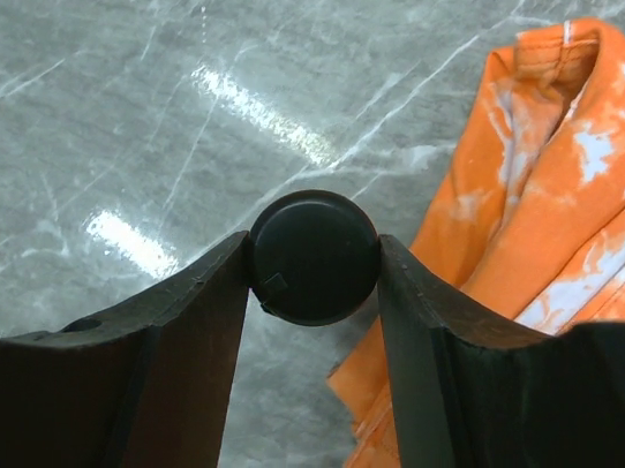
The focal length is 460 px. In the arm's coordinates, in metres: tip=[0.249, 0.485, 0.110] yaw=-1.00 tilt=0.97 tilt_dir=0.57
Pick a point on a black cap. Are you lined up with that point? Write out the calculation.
Black cap: pixel (315, 257)
Going straight down, the gripper lands at: (311, 245)
Gap right in the image ≈ 0.002 m
Gap up in the image ≈ -0.004 m
Image right, in the arm's axes = (cos(yaw), sin(yaw)) = (cos(-1.00), sin(-1.00)) = (0.540, -0.841)
Image up, in the arm's axes = (-sin(yaw), cos(yaw)) = (0.841, 0.540)
Move = gap right · image right + gap up · image up = 0.002 · (0.540, -0.841) + (-0.004) · (0.841, 0.540) = (-0.002, -0.004) m
New position = tip + move = (0.249, 0.485) + (-0.002, -0.004) = (0.247, 0.481) m
Distance to move = √((-0.002)² + (-0.004)²) = 0.004 m
Lined up (within 0.02 m)? 0.004 < 0.02, so yes
